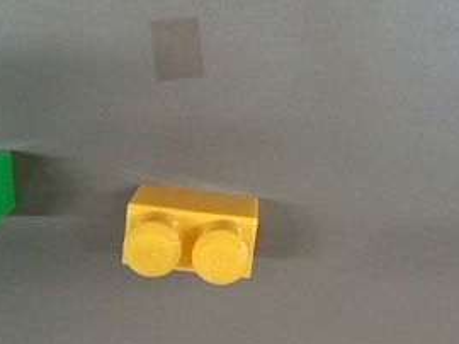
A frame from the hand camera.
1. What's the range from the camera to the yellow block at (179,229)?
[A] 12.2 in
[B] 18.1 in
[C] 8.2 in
[A] 12.2 in
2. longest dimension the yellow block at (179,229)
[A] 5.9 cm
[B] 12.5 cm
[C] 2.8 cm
[A] 5.9 cm
